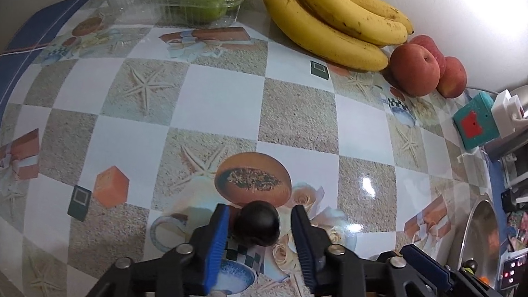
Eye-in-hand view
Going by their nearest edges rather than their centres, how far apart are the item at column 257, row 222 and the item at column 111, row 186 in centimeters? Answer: 7.5 centimeters
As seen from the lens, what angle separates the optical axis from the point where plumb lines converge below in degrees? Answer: 25 deg
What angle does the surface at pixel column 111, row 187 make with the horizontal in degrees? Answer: 1 deg
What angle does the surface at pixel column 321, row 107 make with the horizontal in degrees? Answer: 0 deg
